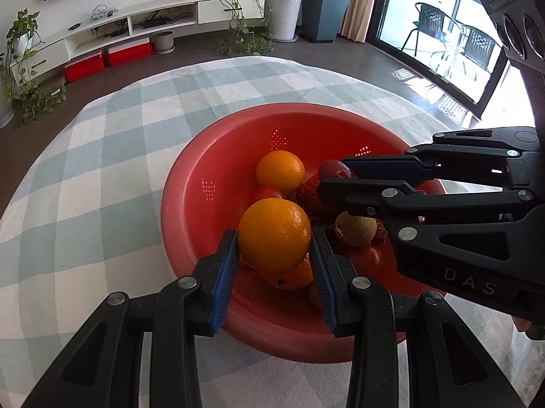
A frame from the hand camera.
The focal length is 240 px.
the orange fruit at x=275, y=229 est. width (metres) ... 0.034
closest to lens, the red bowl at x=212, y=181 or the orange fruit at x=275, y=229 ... orange fruit
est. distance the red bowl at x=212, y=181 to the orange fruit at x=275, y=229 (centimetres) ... 8.5
